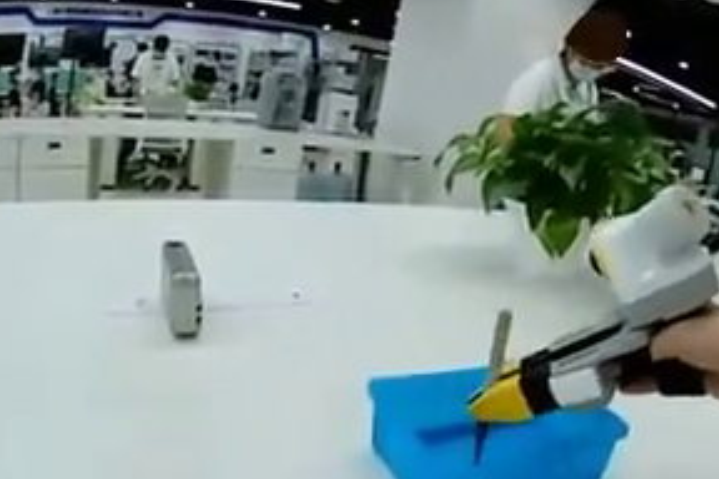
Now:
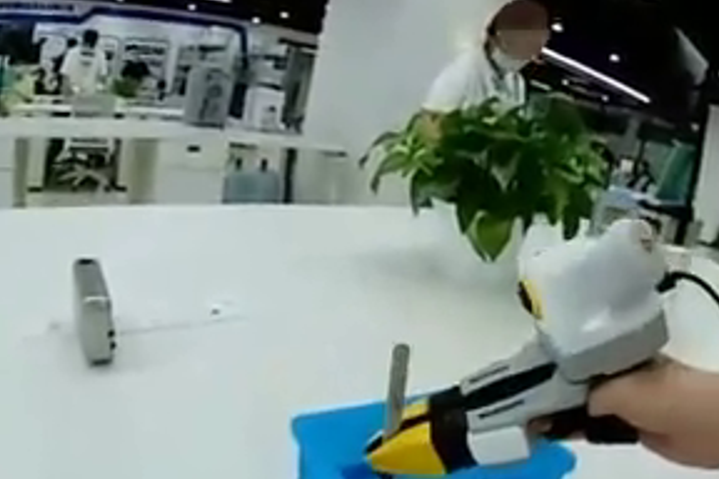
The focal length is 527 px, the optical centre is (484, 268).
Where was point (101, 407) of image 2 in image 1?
[181, 380]
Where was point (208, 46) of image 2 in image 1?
[279, 51]
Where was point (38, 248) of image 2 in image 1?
[119, 234]
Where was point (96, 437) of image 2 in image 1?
[181, 397]
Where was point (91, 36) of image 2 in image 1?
[161, 41]
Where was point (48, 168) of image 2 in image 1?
[120, 167]
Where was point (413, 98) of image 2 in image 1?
[488, 103]
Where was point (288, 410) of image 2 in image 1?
[366, 374]
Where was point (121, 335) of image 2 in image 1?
[207, 311]
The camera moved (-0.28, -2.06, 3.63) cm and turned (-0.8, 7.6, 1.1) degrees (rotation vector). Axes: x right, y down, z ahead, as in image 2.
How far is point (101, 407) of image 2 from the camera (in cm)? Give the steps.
Match in image 1: (181, 380)
Lens distortion: too large to triangulate
Estimated depth ≈ 33.4 cm
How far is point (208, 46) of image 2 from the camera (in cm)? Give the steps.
Match in image 1: (279, 51)
Lens distortion: too large to triangulate
Estimated depth ≈ 499.6 cm
